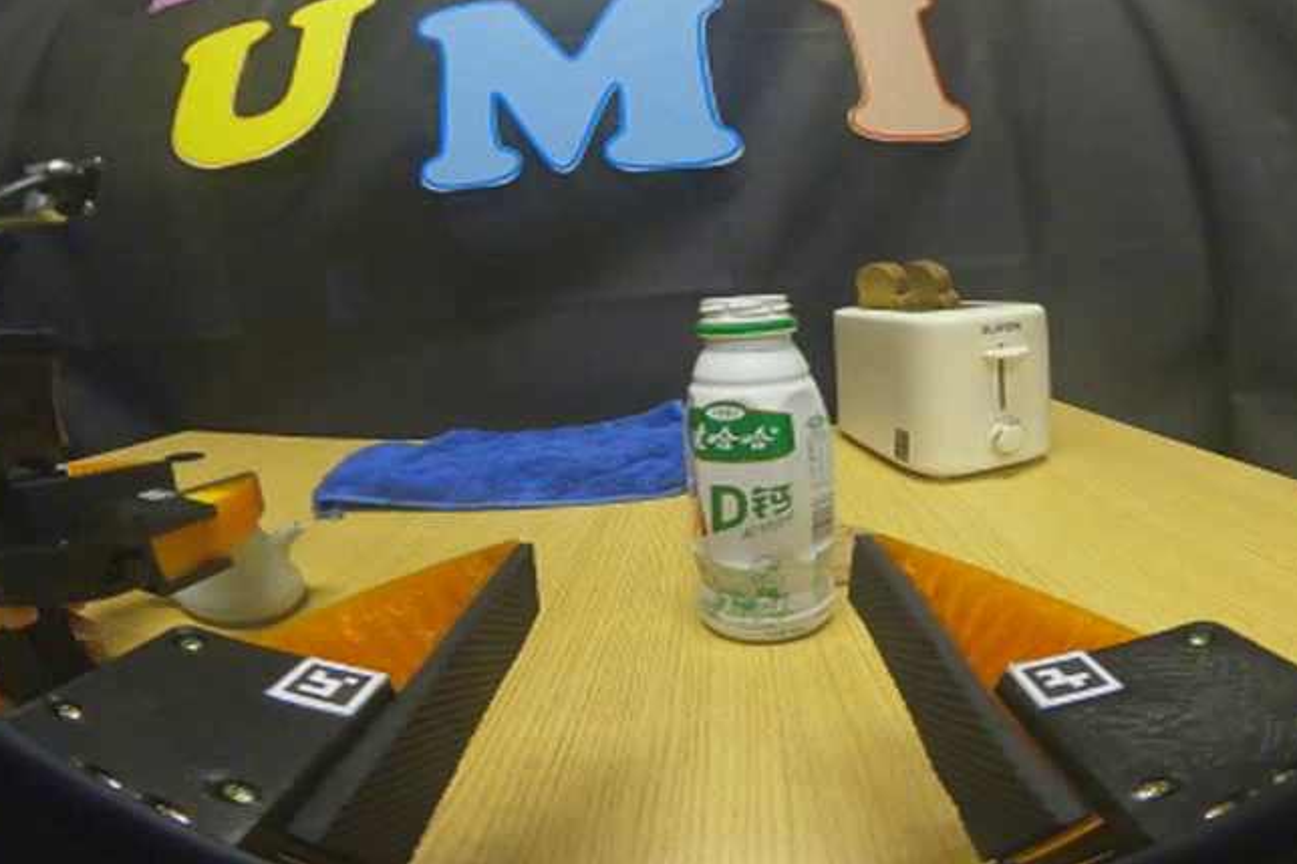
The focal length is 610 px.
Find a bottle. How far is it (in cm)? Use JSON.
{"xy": [760, 456], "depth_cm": 22.4}
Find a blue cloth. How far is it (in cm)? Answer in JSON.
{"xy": [599, 460], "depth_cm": 47.2}
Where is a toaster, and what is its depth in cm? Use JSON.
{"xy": [947, 365], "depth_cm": 41.1}
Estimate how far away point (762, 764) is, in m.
0.155
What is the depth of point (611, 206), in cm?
61.6
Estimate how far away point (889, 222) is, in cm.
61.7
